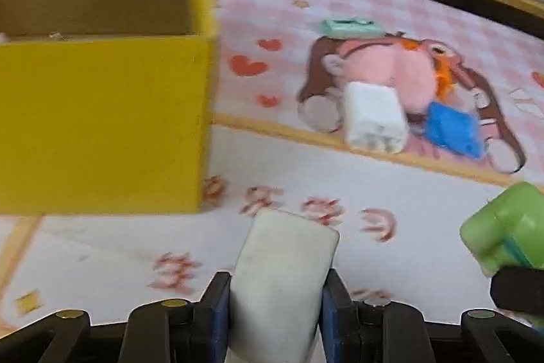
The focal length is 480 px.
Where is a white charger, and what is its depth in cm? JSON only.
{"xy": [374, 114], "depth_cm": 34.1}
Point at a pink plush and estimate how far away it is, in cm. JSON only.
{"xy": [391, 66], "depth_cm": 36.8}
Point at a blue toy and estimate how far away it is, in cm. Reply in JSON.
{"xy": [454, 128], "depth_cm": 36.0}
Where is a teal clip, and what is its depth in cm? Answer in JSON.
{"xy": [348, 26], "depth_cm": 46.4}
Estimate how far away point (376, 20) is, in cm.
51.9
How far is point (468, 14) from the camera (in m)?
0.600
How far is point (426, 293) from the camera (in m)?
0.266
